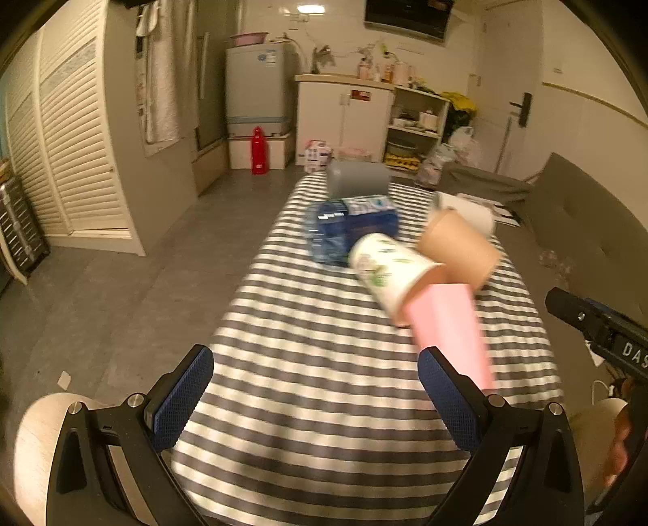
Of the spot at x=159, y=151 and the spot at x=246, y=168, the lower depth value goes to the spot at x=159, y=151.
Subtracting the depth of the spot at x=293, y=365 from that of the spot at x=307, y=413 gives -3 cm.
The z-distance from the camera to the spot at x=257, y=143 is 166 cm.
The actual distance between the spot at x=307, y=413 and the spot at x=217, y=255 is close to 103 cm.
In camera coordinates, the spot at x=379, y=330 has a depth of 23 cm.
